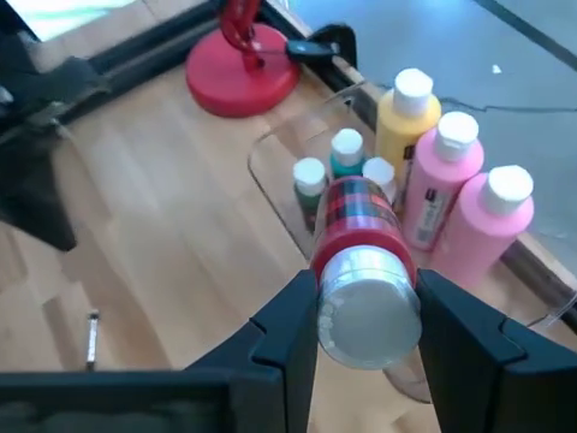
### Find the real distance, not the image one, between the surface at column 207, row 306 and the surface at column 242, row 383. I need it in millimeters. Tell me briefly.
Looks like 373 millimeters.

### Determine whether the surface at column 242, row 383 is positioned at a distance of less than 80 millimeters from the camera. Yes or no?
yes

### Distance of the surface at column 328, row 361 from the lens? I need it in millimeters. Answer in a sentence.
Its depth is about 354 millimeters.

